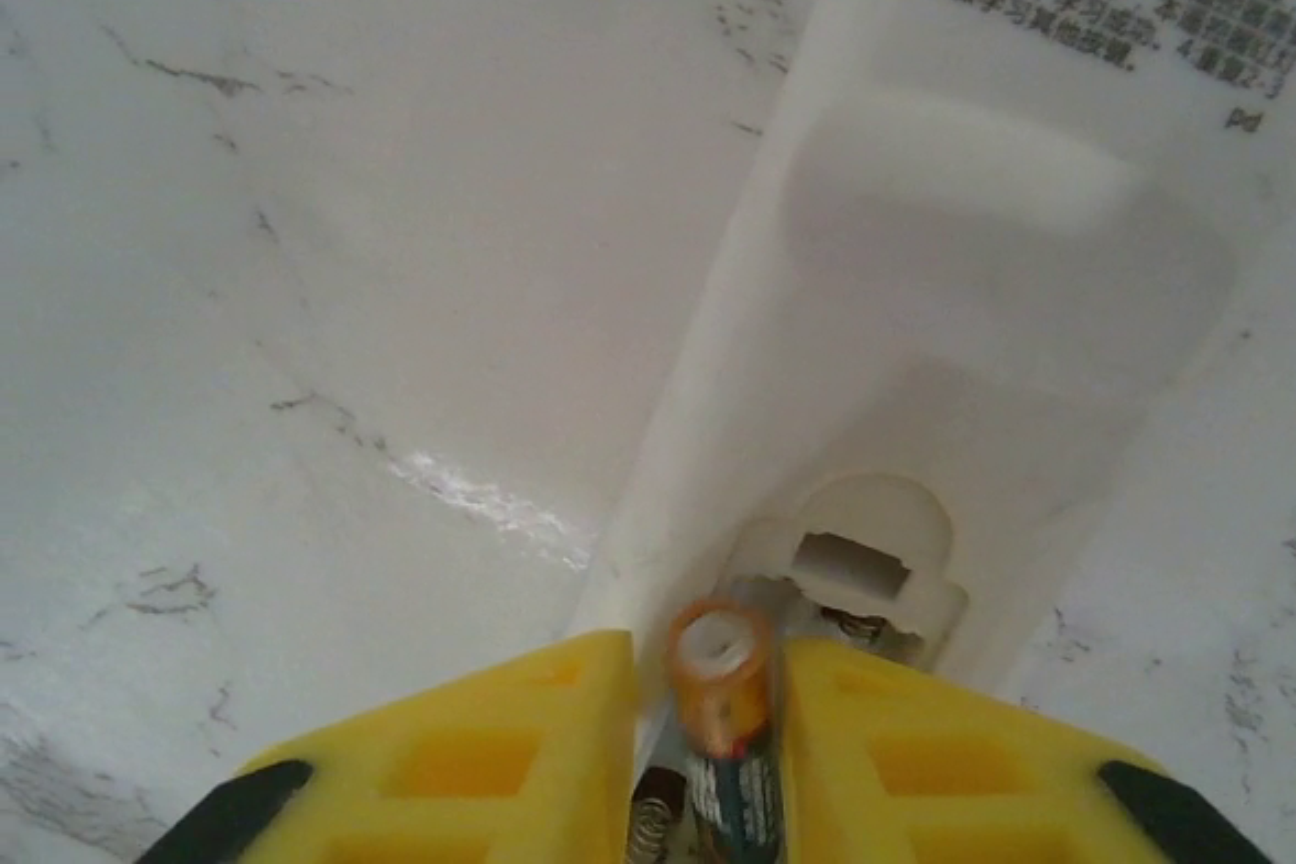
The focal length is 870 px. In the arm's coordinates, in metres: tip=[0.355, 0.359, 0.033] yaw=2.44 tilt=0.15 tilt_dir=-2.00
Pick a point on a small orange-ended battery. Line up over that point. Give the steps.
Small orange-ended battery: pixel (722, 649)
Where the gripper would land: (709, 677)
Error right in the image ≈ 0.001 m
Error up in the image ≈ 0.008 m
Image right, in the arm's axes = (cos(yaw), sin(yaw)) = (cos(2.44), sin(2.44)) = (-0.764, 0.645)
Image up, in the arm's axes = (-sin(yaw), cos(yaw)) = (-0.645, -0.764)
Move = error right * image right + error up * image up = 0.001 * (-0.764, 0.645) + 0.008 * (-0.645, -0.764) = (-0.006, -0.005) m
Target = tip + move = (0.355, 0.359) + (-0.006, -0.005) = (0.349, 0.354) m
Length of the move = sqrt((-0.006)^2 + (-0.005)^2) = 0.008 m
Lined up before moving (within 0.02 m)? 0.008 < 0.02, so yes
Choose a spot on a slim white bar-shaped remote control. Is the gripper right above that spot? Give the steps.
Slim white bar-shaped remote control: pixel (1035, 227)
Where the gripper would land: (709, 677)
Error right in the image ≈ 0.029 m
Error up in the image ≈ 0.049 m
Image right, in the arm's axes = (cos(yaw), sin(yaw)) = (cos(2.44), sin(2.44)) = (-0.764, 0.645)
Image up, in the arm's axes = (-sin(yaw), cos(yaw)) = (-0.645, -0.764)
Move = error right * image right + error up * image up = 0.029 * (-0.764, 0.645) + 0.049 * (-0.645, -0.764) = (-0.054, -0.019) m
Target = tip + move = (0.355, 0.359) + (-0.054, -0.019) = (0.301, 0.340) m
Length of the move = sqrt((-0.054)^2 + (-0.019)^2) = 0.057 m
Lined up (within 0.02 m)? 0.057 >= 0.02, so no
